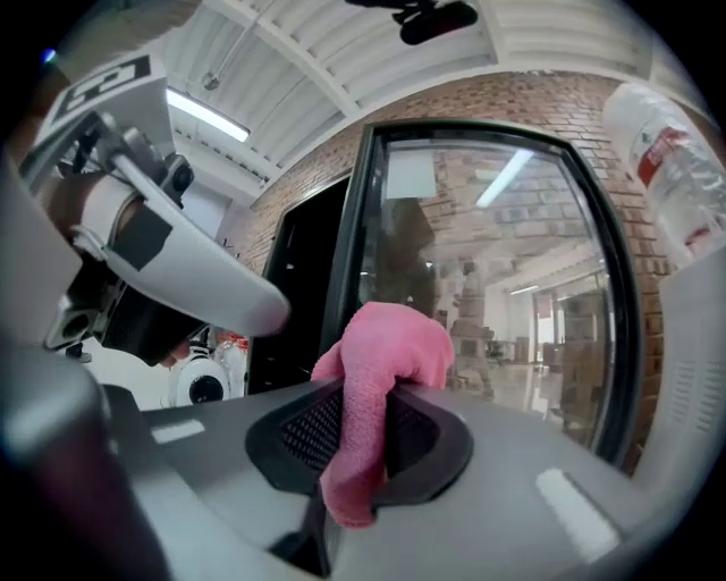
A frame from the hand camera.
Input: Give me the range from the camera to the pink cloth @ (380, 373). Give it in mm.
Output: approx. 86 mm
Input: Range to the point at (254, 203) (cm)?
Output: approx. 228.1 cm
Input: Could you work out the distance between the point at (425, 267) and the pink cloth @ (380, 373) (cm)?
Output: approx. 14.2 cm
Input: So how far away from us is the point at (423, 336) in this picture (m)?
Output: approx. 0.104 m
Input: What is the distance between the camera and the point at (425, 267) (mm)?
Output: approx. 192 mm
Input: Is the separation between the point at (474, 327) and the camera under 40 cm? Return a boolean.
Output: true
